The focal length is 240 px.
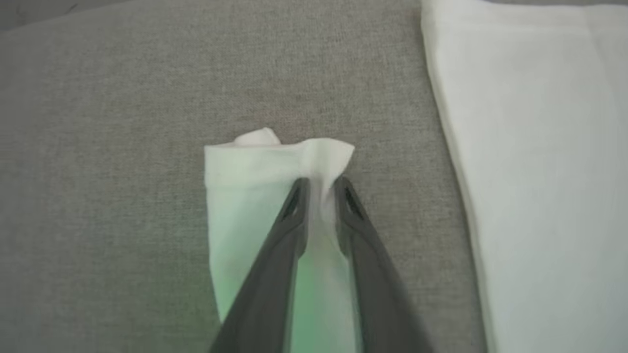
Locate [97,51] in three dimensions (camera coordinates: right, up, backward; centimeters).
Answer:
(-12.3, 6.6, -13.0)

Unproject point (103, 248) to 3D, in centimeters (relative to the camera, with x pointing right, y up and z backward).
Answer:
(-9.7, -3.7, -10.6)

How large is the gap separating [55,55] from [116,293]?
14.2cm

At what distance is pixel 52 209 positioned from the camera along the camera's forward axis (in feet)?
0.36

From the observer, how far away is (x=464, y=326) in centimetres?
9.1

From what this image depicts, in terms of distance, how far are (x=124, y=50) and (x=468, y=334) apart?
216 mm

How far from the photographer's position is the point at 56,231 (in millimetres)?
108

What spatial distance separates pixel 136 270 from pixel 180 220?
0.096ft

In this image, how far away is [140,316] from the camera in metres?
0.10

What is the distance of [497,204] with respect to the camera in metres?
0.10

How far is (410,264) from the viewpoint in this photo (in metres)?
0.10

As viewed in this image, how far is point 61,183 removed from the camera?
0.11m

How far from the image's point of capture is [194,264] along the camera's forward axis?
0.10 meters

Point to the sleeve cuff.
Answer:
[255,161]

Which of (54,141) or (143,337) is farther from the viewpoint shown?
(54,141)

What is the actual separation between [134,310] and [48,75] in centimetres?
14.0
